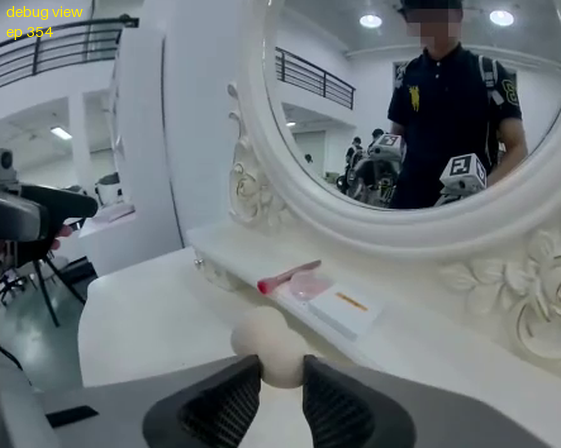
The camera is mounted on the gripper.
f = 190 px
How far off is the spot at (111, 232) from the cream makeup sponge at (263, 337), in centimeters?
131.8 cm
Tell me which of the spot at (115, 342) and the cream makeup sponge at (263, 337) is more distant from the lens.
the spot at (115, 342)
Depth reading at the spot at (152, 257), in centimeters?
114.7 cm
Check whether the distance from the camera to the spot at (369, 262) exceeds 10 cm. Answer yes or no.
yes
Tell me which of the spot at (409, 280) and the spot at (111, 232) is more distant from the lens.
the spot at (111, 232)
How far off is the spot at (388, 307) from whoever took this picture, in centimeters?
20.2 cm
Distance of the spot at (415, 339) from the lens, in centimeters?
15.1 cm
